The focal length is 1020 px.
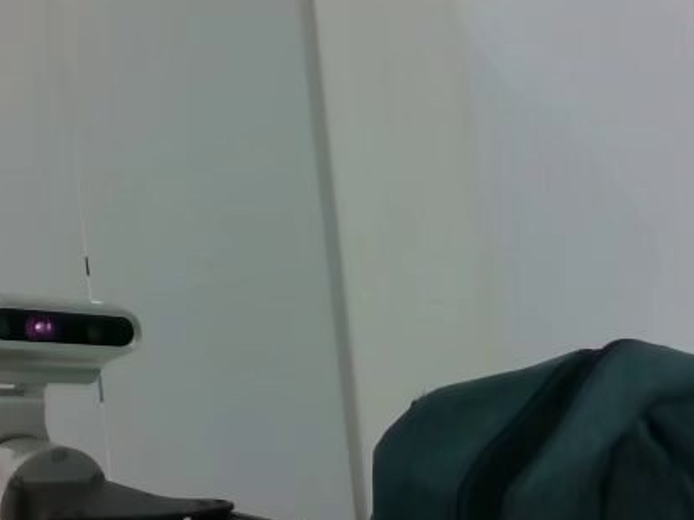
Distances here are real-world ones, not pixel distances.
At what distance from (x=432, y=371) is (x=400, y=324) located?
9.3 centimetres

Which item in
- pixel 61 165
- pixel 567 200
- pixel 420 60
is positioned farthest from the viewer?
pixel 61 165

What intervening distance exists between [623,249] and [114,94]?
33.02 inches

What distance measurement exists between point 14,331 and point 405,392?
0.811m

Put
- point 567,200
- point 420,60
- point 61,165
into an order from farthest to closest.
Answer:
point 61,165
point 420,60
point 567,200

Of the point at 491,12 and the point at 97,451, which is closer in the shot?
the point at 491,12

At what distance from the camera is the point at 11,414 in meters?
0.545

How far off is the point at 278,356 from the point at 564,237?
626 millimetres

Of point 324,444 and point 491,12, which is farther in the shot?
point 324,444

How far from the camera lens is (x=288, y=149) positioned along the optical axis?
148.3 cm

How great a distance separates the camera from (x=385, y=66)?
1.262 m

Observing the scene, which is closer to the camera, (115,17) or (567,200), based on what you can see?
(567,200)

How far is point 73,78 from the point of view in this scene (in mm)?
1447

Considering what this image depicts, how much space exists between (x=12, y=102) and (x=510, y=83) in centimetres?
75.4

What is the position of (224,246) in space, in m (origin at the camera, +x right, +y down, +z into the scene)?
(-0.176, -0.020, 1.469)

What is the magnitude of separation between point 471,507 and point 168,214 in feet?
3.730

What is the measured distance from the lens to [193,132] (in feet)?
4.819

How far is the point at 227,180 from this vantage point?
1472 mm

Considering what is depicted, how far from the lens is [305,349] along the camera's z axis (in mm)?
1476

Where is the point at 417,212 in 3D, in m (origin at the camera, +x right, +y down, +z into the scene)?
(0.082, -0.055, 1.211)

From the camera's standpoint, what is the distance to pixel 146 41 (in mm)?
1466

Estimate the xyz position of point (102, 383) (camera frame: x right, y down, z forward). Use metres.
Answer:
(-0.347, 0.175, 1.436)

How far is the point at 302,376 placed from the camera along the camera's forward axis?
147.5 centimetres
